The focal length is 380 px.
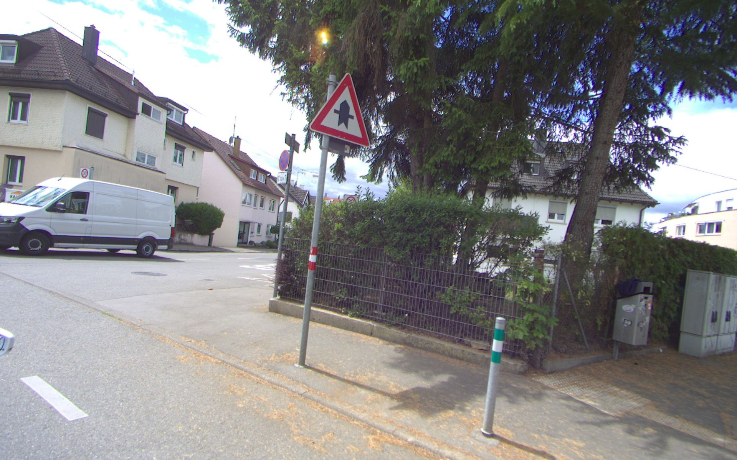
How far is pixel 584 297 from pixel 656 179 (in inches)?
155

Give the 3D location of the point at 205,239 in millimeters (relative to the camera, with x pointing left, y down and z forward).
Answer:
(12011, -33, 27619)

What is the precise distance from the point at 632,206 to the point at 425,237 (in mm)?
26108

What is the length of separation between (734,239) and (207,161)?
50.8 metres

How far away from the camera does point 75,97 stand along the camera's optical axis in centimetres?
1843

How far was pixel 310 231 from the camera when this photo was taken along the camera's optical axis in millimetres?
6615

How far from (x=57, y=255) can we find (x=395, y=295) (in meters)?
12.3

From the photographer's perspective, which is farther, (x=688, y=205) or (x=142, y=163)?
(x=688, y=205)

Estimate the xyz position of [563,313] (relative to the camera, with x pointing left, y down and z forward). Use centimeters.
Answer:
(-255, 93, 501)

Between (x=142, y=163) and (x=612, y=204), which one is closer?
(x=142, y=163)

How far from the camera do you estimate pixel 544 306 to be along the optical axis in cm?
449

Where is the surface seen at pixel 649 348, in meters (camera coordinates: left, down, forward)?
(-4.51, 1.68, 6.11)

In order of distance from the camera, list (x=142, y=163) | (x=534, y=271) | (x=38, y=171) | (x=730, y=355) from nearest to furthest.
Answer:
(x=534, y=271) < (x=730, y=355) < (x=38, y=171) < (x=142, y=163)

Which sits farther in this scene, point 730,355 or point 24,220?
point 24,220

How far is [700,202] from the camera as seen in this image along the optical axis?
4582 cm

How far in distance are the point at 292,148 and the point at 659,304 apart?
6.99 meters

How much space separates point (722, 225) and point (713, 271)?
42.9 meters

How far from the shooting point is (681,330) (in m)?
6.97

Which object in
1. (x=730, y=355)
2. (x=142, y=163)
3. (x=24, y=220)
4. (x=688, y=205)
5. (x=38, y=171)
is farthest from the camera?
(x=688, y=205)

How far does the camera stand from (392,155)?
1050cm

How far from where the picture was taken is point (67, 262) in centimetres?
1077

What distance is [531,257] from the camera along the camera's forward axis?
4922mm

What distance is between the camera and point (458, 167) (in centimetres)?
598
